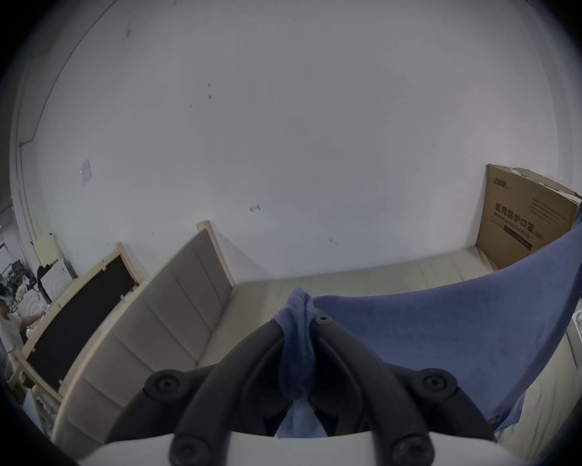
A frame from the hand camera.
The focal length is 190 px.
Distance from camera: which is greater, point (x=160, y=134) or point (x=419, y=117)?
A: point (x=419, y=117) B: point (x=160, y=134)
B
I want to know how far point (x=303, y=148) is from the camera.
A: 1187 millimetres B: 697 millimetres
B
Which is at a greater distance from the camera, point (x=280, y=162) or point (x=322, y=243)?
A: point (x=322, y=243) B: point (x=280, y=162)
A
